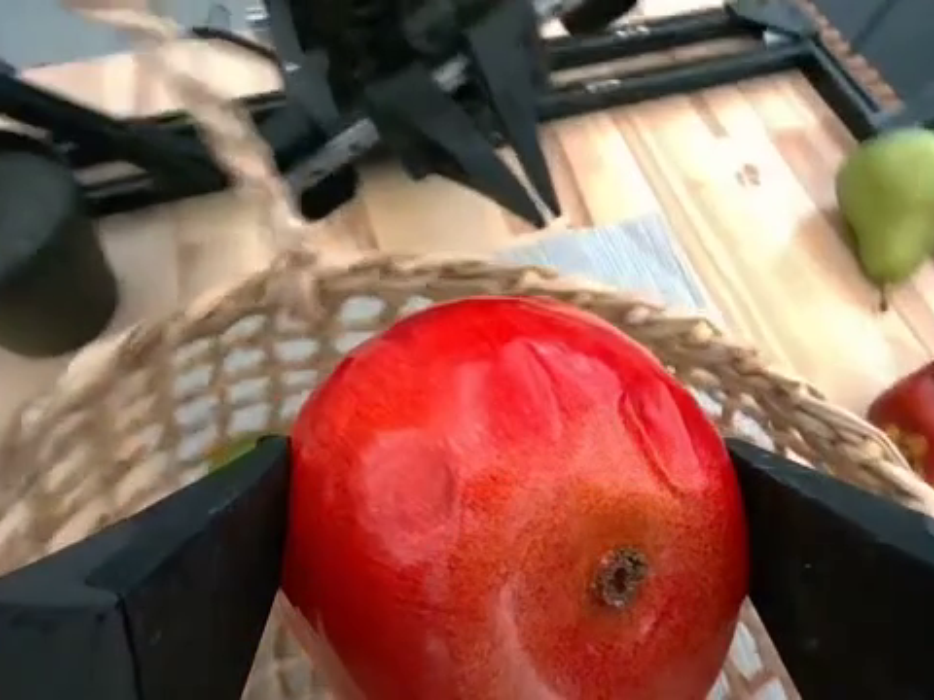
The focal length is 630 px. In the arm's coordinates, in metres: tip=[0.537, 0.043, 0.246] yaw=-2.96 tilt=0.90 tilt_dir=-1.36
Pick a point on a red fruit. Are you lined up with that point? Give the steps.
Red fruit: at (514, 494)
Going straight down, the gripper lands at: (514, 459)
Offset right in the image ≈ -0.003 m
Offset up in the image ≈ -0.014 m
Image right, in the arm's axes = (cos(yaw), sin(yaw)) = (cos(-2.96), sin(-2.96)) = (-0.984, -0.181)
Image up, in the arm's axes = (-sin(yaw), cos(yaw)) = (0.181, -0.984)
Move = offset right × image right + offset up × image up = -0.003 × (-0.984, -0.181) + (-0.014) × (0.181, -0.984) = (0.000, 0.014) m
Goal = tip + move = (0.537, 0.043) + (0.000, 0.014) = (0.537, 0.057) m
Distance to move = √(0.000² + 0.014²) = 0.014 m
Lined up (within 0.02 m)? 0.014 < 0.02, so yes
